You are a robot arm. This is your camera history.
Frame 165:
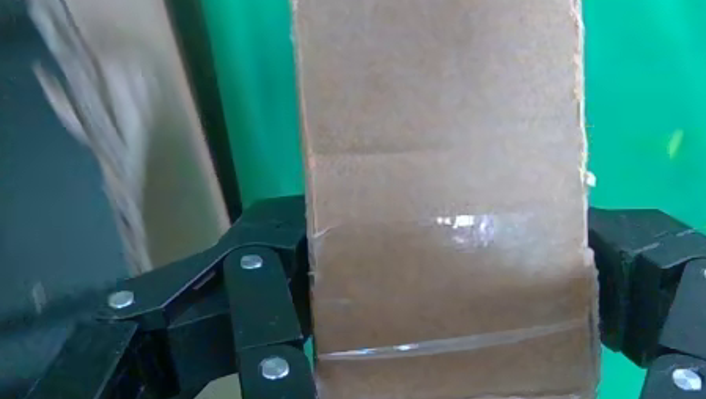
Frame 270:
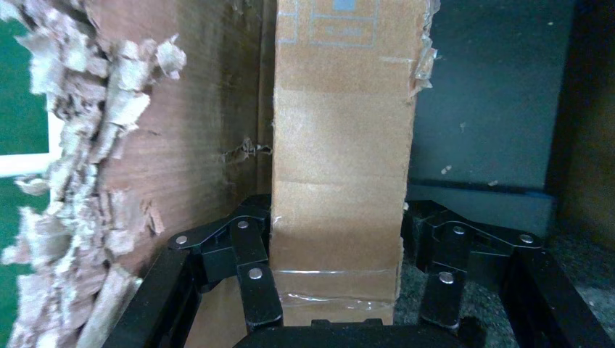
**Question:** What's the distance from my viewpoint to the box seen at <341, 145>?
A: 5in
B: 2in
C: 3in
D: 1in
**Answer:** A

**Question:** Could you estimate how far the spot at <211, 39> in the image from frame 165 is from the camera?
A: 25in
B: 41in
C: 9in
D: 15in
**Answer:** D

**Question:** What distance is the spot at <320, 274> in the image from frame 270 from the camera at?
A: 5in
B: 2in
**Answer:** A

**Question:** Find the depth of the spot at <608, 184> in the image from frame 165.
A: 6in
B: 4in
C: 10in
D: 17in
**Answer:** D

